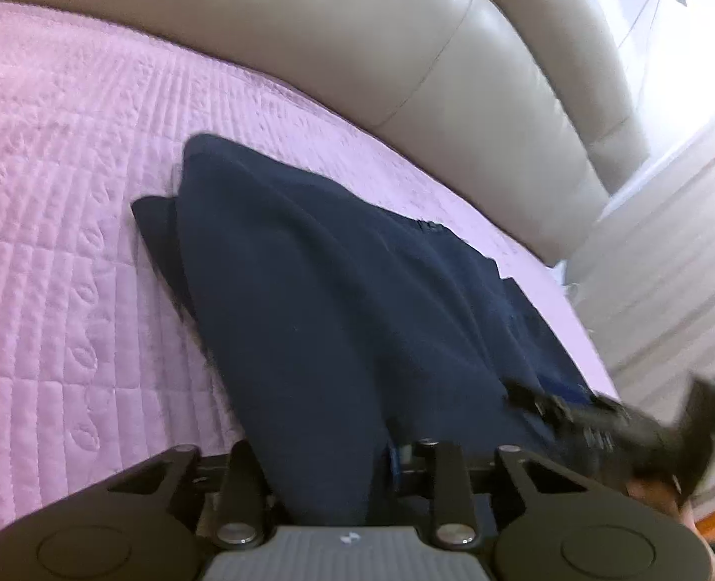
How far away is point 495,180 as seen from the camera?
0.779m

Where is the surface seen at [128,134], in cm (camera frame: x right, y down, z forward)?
(-14.8, -10.7, 19.5)

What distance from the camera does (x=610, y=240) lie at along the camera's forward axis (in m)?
1.483

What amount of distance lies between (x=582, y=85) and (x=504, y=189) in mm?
356

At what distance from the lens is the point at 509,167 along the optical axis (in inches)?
30.03

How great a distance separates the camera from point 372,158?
1.650 ft

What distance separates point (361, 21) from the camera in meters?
0.424

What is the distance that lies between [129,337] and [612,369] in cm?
175.7

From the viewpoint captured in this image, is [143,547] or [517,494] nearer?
[143,547]

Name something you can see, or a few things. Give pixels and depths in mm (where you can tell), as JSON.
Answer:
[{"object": "folded garment", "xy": [349, 300]}, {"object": "bedspread", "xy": [49, 239], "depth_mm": 120}]

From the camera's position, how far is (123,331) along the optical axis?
125mm

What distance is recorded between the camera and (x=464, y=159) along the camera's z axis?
70.0cm

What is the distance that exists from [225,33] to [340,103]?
0.690 ft

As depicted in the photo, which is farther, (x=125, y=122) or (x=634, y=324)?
(x=634, y=324)

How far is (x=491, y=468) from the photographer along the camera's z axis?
0.086m

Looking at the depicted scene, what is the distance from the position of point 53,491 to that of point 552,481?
138 mm

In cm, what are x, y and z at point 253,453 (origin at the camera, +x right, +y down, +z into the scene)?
(-2.7, 4.2, 8.8)

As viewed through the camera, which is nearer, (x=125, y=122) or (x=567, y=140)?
(x=125, y=122)
